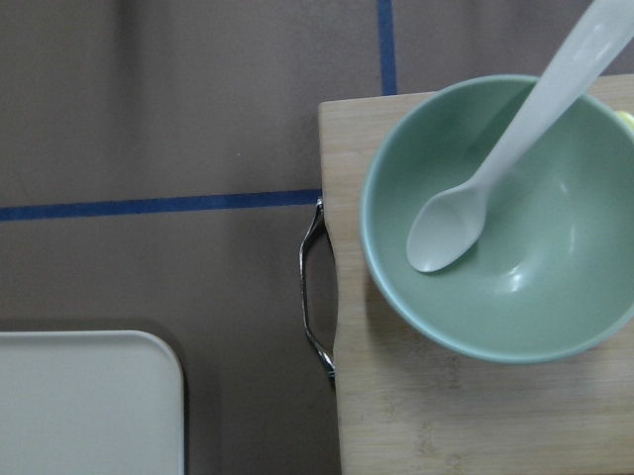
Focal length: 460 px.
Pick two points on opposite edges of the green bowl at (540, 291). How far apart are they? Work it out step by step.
Real size ≈ 13.3 cm
Edges: (496, 76), (496, 361)
Size in the image = 361 − 76 = 285 px
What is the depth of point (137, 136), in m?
0.323
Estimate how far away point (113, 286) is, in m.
0.314
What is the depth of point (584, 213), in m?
0.238
